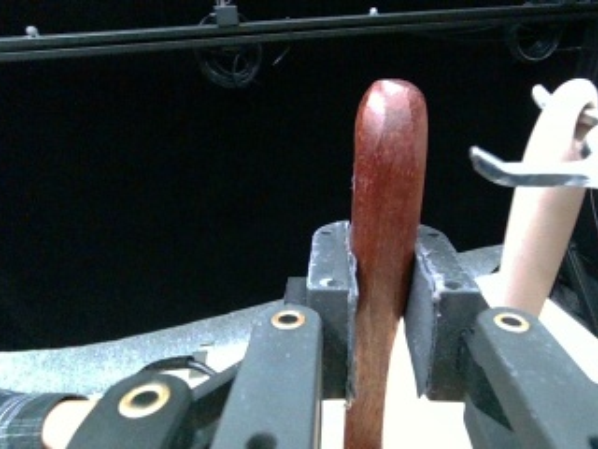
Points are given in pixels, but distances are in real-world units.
Pixel (x=17, y=283) and pixel (x=445, y=79) sit about 1247 mm from each other.
Of pixel (x=398, y=264) and pixel (x=21, y=72), the one farther from the camera is pixel (x=21, y=72).
The camera sees pixel (x=17, y=283) at a depth of 1097 mm.
Pixel (x=445, y=79) has a depth from the camera of 1089 mm.
Pixel (x=81, y=163) and pixel (x=71, y=272) are 312 mm apart.
The range from the camera to pixel (x=71, y=272) is 1117 mm.
